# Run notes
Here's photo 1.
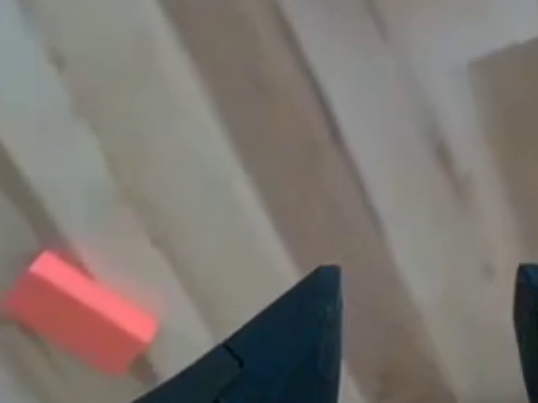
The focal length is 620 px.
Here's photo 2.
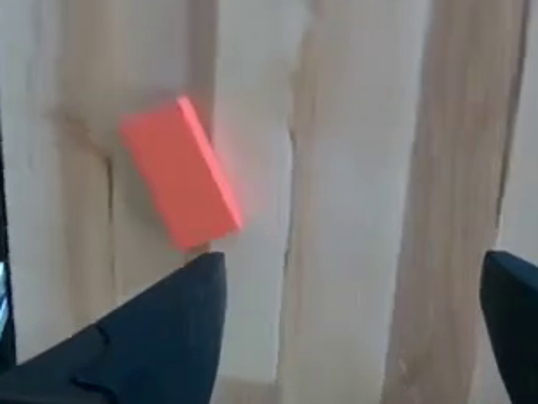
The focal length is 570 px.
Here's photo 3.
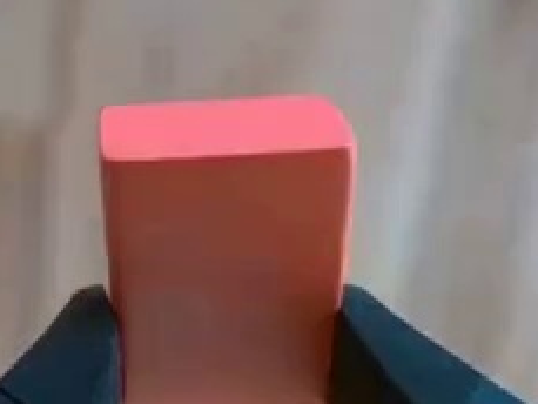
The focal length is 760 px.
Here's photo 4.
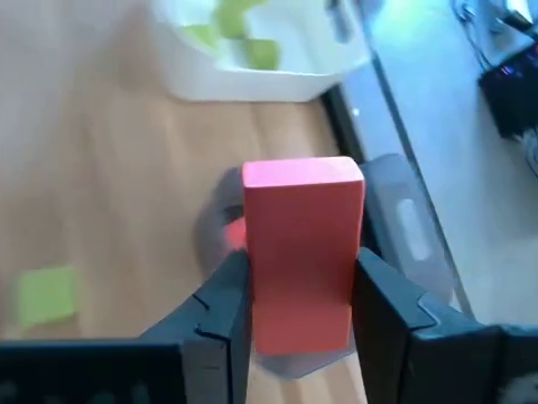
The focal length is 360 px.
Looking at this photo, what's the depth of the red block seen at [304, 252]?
The red block seen at [304, 252] sits 9.4 centimeters from the camera.

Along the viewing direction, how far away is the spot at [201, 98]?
The distance between the lens and the spot at [201, 98] is 34.2 centimeters.

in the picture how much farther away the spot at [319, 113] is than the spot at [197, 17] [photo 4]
Along the optical axis, the spot at [319, 113] is offset behind the spot at [197, 17] by 5.8 centimeters.

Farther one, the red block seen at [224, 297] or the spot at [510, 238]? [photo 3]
Comparing how far the red block seen at [224, 297] and the spot at [510, 238] are from the camera, the farther is the spot at [510, 238].

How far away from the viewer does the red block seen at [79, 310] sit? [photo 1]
The distance from the camera to the red block seen at [79, 310] is 29.2 centimeters.

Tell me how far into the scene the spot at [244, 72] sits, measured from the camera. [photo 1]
The distance between the lens and the spot at [244, 72] is 24.7 centimeters.

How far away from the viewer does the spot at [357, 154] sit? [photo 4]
Measured from the camera, the spot at [357, 154] is 42.6 centimeters away.

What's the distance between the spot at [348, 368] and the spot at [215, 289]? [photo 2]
Taking depth into account, the spot at [348, 368] and the spot at [215, 289] are 20.5 centimeters apart.

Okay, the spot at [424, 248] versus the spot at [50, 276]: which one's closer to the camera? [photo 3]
Between the spot at [424, 248] and the spot at [50, 276], the lens is nearest to the spot at [50, 276].

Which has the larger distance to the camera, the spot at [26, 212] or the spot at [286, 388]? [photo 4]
Seen from the camera, of the spot at [26, 212] and the spot at [286, 388] the further one is the spot at [286, 388].

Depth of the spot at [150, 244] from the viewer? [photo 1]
The camera sees the spot at [150, 244] at a depth of 29.0 centimeters.

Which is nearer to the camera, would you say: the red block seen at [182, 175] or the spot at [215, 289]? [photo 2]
In the depth comparison of the red block seen at [182, 175] and the spot at [215, 289], the closer one is the spot at [215, 289].

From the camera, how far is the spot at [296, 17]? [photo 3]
The spot at [296, 17] lies at roughly 17.7 centimeters from the camera.

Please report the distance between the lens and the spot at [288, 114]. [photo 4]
Relative to the camera, the spot at [288, 114] sits at a depth of 40.0 centimeters.

